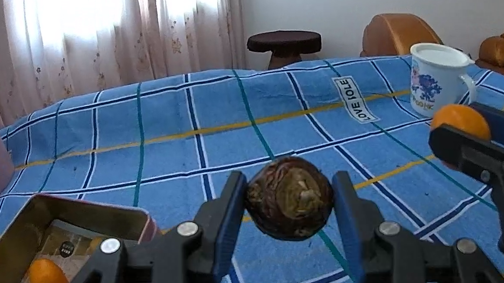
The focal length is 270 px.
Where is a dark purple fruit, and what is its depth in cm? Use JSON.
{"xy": [290, 199], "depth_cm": 10.2}
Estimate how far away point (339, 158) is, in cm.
28.7
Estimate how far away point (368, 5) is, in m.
2.237
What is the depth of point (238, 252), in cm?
17.8
